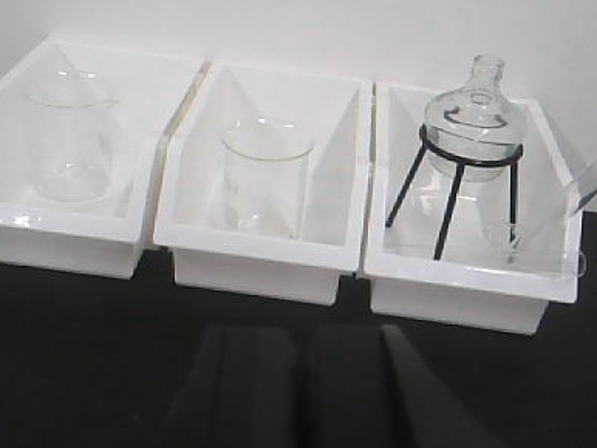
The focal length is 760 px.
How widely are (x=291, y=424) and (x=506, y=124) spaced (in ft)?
1.67

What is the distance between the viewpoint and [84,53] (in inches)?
28.31

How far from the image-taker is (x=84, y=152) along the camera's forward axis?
711mm

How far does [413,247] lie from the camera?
2.096ft

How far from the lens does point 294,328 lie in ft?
1.90

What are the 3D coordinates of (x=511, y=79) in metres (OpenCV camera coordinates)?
(0.199, -0.136, 0.710)

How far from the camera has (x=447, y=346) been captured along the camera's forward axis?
0.58 metres

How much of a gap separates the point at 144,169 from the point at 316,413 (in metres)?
0.48

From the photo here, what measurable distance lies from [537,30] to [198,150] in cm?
32.7

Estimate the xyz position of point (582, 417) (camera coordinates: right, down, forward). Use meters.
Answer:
(0.194, 0.132, 0.532)

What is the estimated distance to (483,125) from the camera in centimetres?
56.3

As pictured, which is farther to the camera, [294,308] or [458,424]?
[294,308]

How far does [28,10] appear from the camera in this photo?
0.71m

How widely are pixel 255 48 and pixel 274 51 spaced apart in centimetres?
1.8

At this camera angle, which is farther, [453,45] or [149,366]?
[453,45]

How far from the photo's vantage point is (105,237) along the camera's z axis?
55.7 centimetres

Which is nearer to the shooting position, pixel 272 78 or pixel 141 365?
pixel 141 365

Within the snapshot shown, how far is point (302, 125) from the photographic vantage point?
734mm

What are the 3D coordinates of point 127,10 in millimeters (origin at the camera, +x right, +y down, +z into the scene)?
(-160, -201, 705)

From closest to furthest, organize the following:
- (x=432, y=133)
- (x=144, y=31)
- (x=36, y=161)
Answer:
(x=432, y=133)
(x=36, y=161)
(x=144, y=31)

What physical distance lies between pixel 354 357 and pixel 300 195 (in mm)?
525

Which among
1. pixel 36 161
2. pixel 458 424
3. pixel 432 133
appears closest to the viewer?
pixel 458 424
